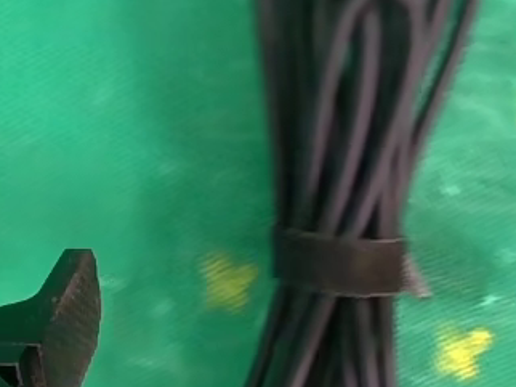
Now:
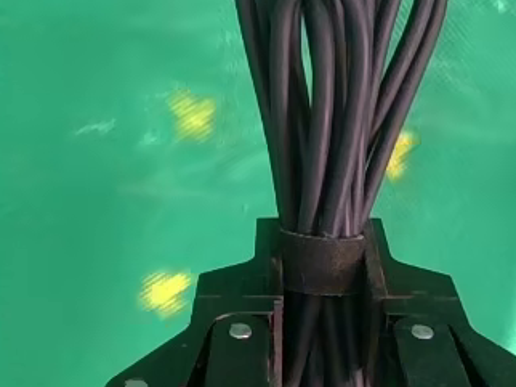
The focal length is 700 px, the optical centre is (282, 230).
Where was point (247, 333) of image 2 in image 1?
on the gripper
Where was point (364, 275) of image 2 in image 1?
on the gripper
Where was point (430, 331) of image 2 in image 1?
on the gripper
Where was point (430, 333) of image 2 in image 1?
on the gripper
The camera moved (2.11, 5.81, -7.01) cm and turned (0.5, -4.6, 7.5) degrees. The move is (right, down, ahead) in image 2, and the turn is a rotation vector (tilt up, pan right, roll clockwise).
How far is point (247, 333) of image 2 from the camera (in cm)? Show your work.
In image 1: it moves with the camera, so can't triangulate
Estimated depth ≈ 12.2 cm
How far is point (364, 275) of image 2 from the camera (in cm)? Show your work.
In image 1: it moves with the camera, so can't triangulate
Estimated depth ≈ 14.7 cm
